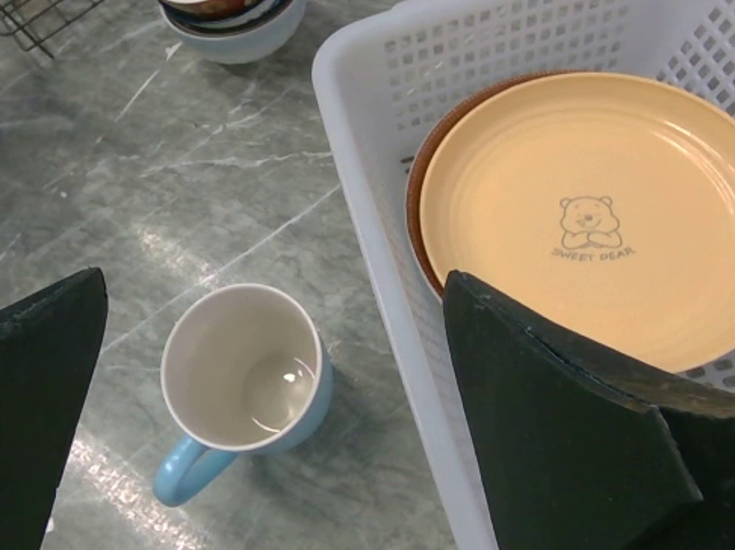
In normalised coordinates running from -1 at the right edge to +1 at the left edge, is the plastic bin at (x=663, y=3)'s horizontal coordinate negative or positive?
Negative.
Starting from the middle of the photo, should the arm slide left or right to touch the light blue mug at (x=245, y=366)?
Left.
